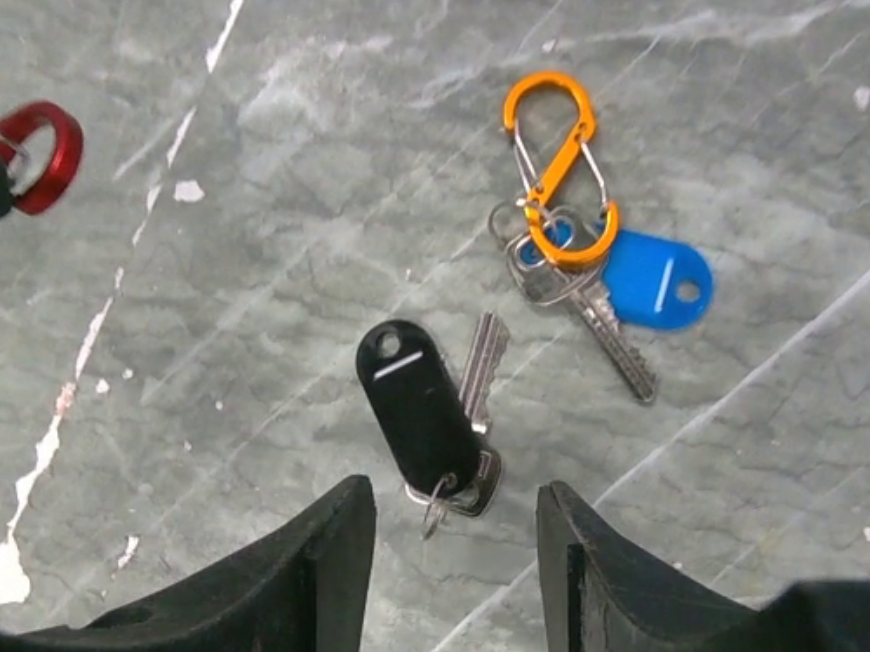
(1) If the black key tag @ (435, 445) started tipping sideways toward the blue tag @ (660, 284), which side of the black key tag @ (435, 445), left or right as the camera sees it, would need a brace?
Solution: Right
(2) Suppose the black key tag @ (435, 445) was accidentally set down in the blue tag @ (660, 284)'s spot. To return it, should it go left or right in this view?
Solution: Left
